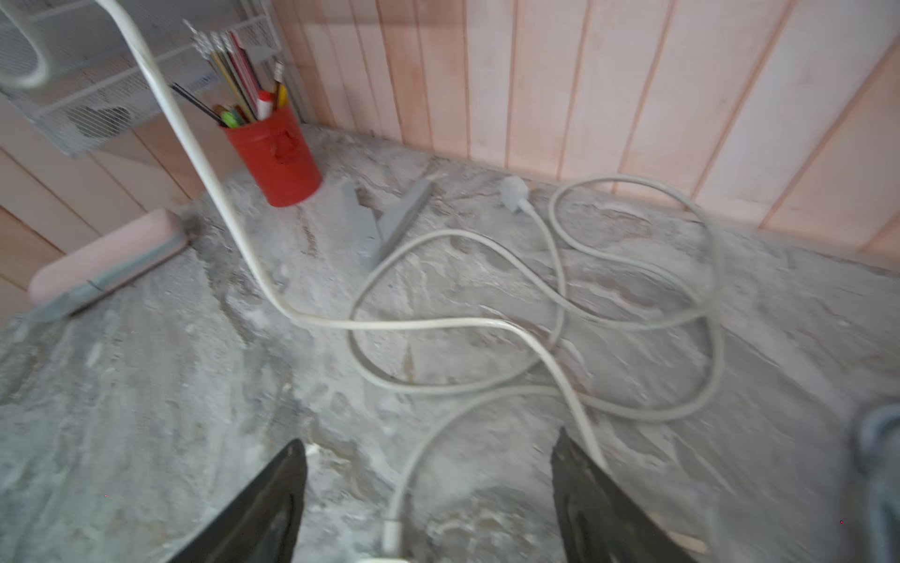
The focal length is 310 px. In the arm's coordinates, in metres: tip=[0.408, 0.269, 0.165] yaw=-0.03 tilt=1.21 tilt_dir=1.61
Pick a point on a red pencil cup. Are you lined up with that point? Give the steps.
Red pencil cup: pixel (274, 155)
Where the gripper would land if lowered vertically: (472, 526)
Error right in the picture ≈ -0.227 m
Error up in the picture ≈ 0.363 m
Picture right, in the arm's axes = (cos(yaw), sin(yaw)) = (cos(-0.03), sin(-0.03)) = (1.000, -0.030)
Picture up, in the arm's axes = (-sin(yaw), cos(yaw)) = (0.030, 1.000)
Move = error right × picture right + error up × picture up = -0.227 × (1.000, -0.030) + 0.363 × (0.030, 1.000) = (-0.216, 0.370) m
Goal = tip + move = (0.408, 0.269) + (-0.216, 0.370) = (0.192, 0.639) m
Length of the move = √((-0.216)² + 0.370²) = 0.428 m
Lined up (within 0.02 m)? 0.428 ≥ 0.02, so no
